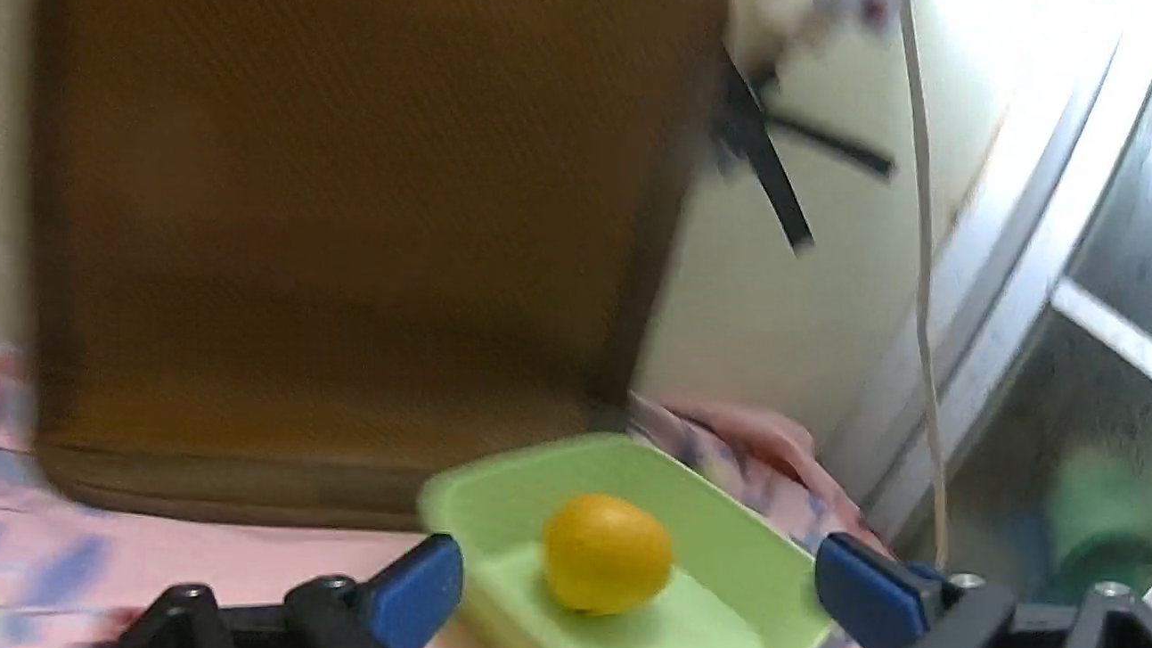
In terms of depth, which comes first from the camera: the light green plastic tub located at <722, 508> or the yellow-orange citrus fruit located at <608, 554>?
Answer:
yellow-orange citrus fruit
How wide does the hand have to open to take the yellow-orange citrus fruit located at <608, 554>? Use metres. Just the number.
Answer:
0.06
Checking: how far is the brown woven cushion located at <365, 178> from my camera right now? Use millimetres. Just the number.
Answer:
294
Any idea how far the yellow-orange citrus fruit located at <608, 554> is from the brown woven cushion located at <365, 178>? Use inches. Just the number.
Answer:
8
